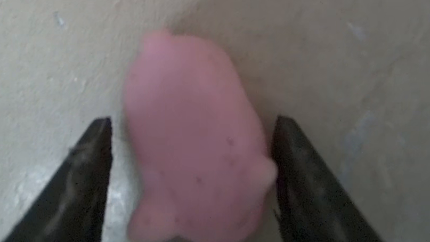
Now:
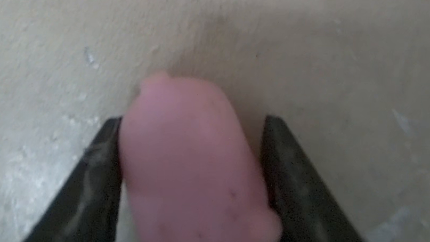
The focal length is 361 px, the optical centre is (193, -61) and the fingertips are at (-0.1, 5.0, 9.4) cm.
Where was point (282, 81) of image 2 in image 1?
[239, 12]
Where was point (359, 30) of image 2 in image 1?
out of view
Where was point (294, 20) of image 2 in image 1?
out of view
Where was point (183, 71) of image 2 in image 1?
[148, 20]
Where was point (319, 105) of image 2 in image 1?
[275, 29]
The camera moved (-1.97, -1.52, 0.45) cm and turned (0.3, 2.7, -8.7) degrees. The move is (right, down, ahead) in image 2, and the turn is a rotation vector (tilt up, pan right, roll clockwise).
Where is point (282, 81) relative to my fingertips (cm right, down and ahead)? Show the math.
Same point in image 1: (239, 12)
Lens distortion: small
Corrected for the turn = (239, 12) rotated by (-0.3, -2.7, 8.7) degrees = (210, 18)
Shift in x = 210 - 282 = -72 px
Pixels from centre = 210 - 193 = 17 px
Depth = (focal length × move right - pixels from centre × move ahead) / shift = (361 × (-1.97) - 17 × 0.45) / (-72) = (-711.17 - 7.65) / (-72) = -718.82 / (-72) = 10.0 cm
Right of the camera ≈ 2.5 cm
Down from the camera ≈ 3.7 cm
From the fingertips = (right, down, depth) - fingertips = (2.5, 3.7, 10.0) - (-0.1, 5.0, 9.4) = (2.6, -1.3, 0.6) cm
Between the fingers? maybe
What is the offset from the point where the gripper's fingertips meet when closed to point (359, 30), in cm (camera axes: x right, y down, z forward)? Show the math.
Same point in image 1: out of view, so can't triangulate
Depth by eye ≈ 10.1 cm
Right of the camera ≈ 4.6 cm
Down from the camera ≈ 2.4 cm
From the fingertips = (right, down, depth) - fingertips = (4.6, 2.4, 10.1) - (-0.1, 5.0, 9.4) = (4.7, -2.6, 0.7) cm
Between the fingers? no
